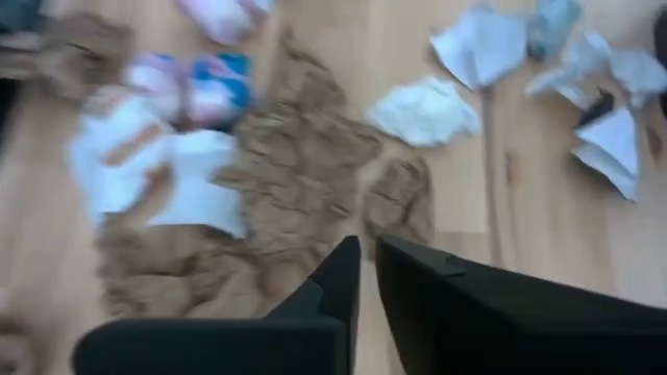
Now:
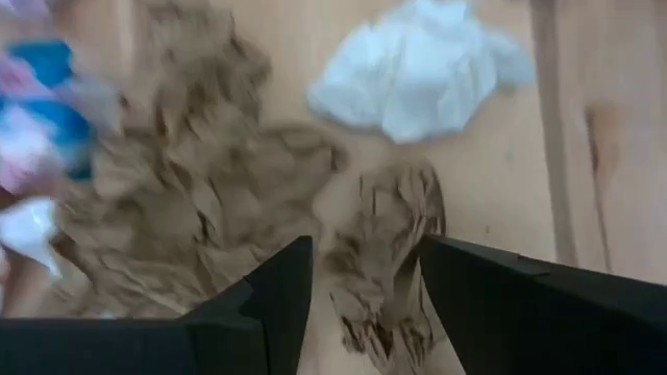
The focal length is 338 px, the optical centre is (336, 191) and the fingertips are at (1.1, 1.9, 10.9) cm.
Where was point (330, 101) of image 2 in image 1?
[378, 118]
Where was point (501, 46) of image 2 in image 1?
[467, 109]
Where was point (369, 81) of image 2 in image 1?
[403, 110]
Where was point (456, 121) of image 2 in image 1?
[442, 138]
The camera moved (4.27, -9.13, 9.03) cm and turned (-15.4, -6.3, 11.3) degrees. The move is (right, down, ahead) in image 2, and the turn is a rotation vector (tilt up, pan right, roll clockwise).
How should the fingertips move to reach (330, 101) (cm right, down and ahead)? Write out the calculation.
Match in image 1: (378, 118)
Lens distortion: small
Without the rotation = (378, 118) rotated by (15.4, 6.3, -11.3) degrees = (396, 0)
Parallax in y = 0 - 101 = -101 px
Pixels from centre = 0 - 191 = -191 px
Depth = (focal length * move down - pixels from centre * move ahead) / parallax = (338 * (-9.13) - (-191) * 9.03) / (-101) = (-3085.94 - (-1724.73)) / (-101) = -1361.21 / (-101) = 13.5 cm
Right of the camera = (x - centre x) * depth / focal length = (330 - 336) * 13.5 / 338 = -0.2 cm
Down from the camera = (y - centre y) * depth / focal length = (101 - 191) * 13.5 / 338 = -3.6 cm
Offset = (right, down, depth) - fingertips = (-0.2, -3.6, 13.5) - (1.1, 1.9, 10.9) = (-1.3, -5.5, 2.6) cm
Between the fingers? no
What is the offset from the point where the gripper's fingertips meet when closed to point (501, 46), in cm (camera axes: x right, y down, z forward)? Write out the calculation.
Match in image 1: (467, 109)
Lens distortion: small
Without the rotation = (467, 109) rotated by (15.4, 6.3, -11.3) degrees = (500, -38)
Parallax in y = -38 - 46 = -84 px
Pixels from centre = -38 - 191 = -229 px
Depth = (focal length * move down - pixels from centre * move ahead) / parallax = (338 * (-9.13) - (-229) * 9.03) / (-84) = (-3085.94 - (-2067.87)) / (-84) = -1018.07 / (-84) = 12.1 cm
Right of the camera = (x - centre x) * depth / focal length = (501 - 336) * 12.1 / 338 = 5.9 cm
Down from the camera = (y - centre y) * depth / focal length = (46 - 191) * 12.1 / 338 = -5.2 cm
Offset = (right, down, depth) - fingertips = (5.9, -5.2, 12.1) - (1.1, 1.9, 10.9) = (4.8, -7.1, 1.2) cm
Between the fingers? no
